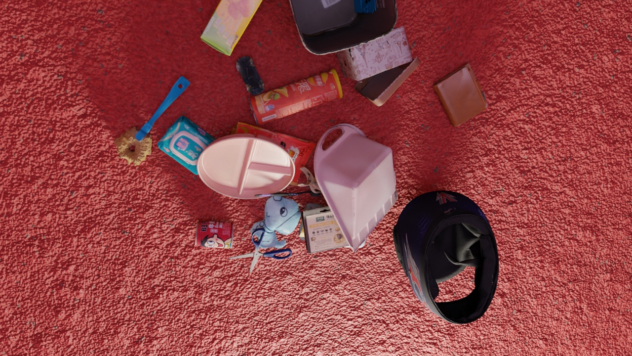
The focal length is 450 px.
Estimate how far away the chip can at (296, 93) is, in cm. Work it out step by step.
Edge pixels: (252, 111), (340, 81)
True span across the view ≈ 21.9 cm
Span in the image = sqrt((340 - 252)^2 + (111 - 81)^2) = 93 px
Depth = focal length * true span / span in the image = 450 * 21.9 / 93 = 106.0 cm
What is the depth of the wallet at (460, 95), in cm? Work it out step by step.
Edge pixels: (450, 73), (472, 118)
True span across the view ≈ 12.7 cm
Span in the image = sqrt((472 - 450)^2 + (118 - 73)^2) = 50 px
Depth = focal length * true span / span in the image = 450 * 12.7 / 50 = 114.3 cm
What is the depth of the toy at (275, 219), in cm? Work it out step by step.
Edge pixels: (290, 198), (261, 248)
True span across the view ≈ 14.9 cm
Span in the image = sqrt((290 - 261)^2 + (248 - 198)^2) = 58 px
Depth = focal length * true span / span in the image = 450 * 14.9 / 58 = 115.6 cm
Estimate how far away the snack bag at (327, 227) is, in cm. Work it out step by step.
Edge pixels: (298, 236), (344, 236)
True span across the view ≈ 12.6 cm
Span in the image = 344 - 298 = 46 px
Depth = focal length * true span / span in the image = 450 * 12.6 / 46 = 123.3 cm
